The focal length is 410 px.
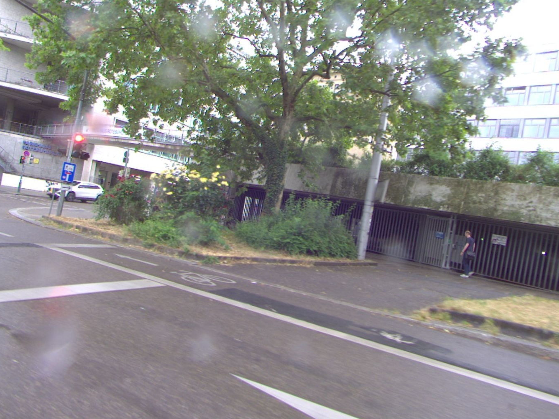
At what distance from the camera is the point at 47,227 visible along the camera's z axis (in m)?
12.8

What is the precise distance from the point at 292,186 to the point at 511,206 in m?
11.7

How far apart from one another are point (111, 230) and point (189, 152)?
9057mm

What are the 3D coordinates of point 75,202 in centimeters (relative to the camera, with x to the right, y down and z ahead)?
(-1523, -47, 3070)

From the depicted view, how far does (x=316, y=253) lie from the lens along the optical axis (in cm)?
1421

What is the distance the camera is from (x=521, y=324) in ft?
21.1

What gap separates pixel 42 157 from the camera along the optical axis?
39.0 m

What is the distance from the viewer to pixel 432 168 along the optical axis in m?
19.0

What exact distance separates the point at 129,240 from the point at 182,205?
68.3 inches

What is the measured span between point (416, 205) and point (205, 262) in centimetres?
1237

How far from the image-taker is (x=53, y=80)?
15914mm

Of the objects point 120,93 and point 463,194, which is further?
point 120,93

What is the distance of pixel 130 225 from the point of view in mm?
14244

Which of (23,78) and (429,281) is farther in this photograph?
(23,78)

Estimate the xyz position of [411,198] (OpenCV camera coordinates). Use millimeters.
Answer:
(6343, -503, 19221)

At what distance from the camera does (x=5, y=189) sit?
32.5 metres

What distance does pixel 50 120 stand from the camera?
147 ft

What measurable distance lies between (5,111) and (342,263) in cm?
4987

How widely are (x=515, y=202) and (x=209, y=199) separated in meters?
12.7

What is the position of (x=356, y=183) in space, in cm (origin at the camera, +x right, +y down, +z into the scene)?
(408, -134, 2139)

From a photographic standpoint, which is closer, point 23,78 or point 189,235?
point 189,235

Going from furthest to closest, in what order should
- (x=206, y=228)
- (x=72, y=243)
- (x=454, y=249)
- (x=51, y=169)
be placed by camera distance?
(x=51, y=169)
(x=454, y=249)
(x=206, y=228)
(x=72, y=243)

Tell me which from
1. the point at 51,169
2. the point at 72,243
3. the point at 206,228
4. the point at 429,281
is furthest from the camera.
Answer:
the point at 51,169
